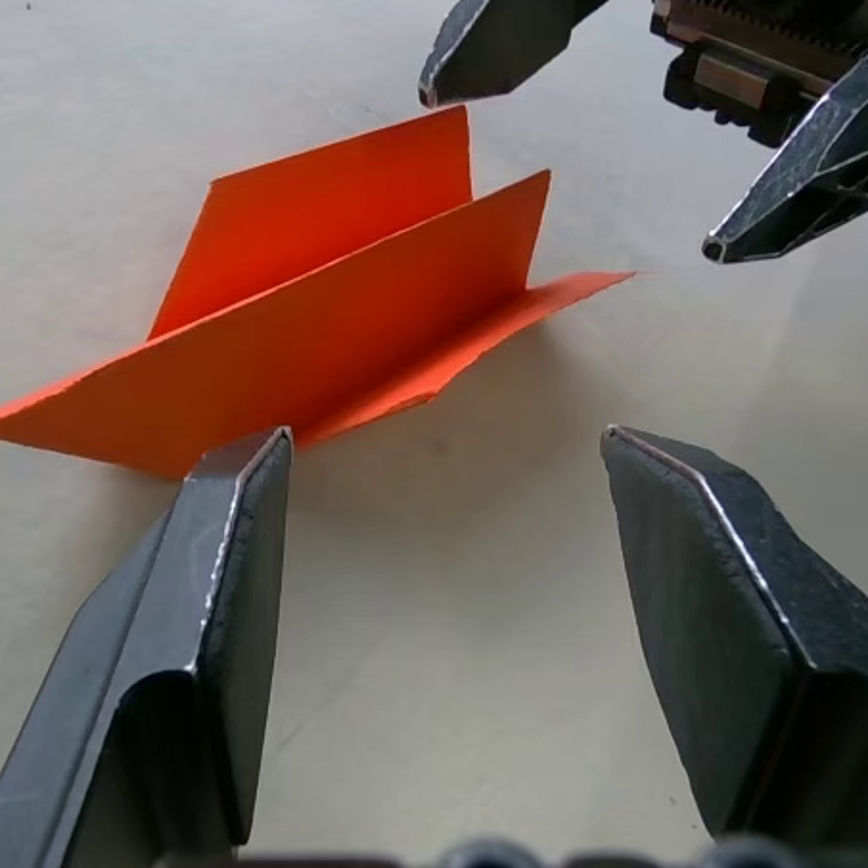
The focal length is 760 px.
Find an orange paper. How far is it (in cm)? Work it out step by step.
Position in the image: (345, 274)
Edge pixels: (233, 176), (330, 436)
Size in pixels = √((330 − 233)² + (436 − 176)²) = 278 px
Real size ≈ 5.8 cm
Distance = focal length × real size / size in pixels = 760 × 5.8 / 278 = 15.9 cm
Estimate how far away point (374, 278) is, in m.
0.153
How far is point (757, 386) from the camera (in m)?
0.213
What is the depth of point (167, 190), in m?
0.196
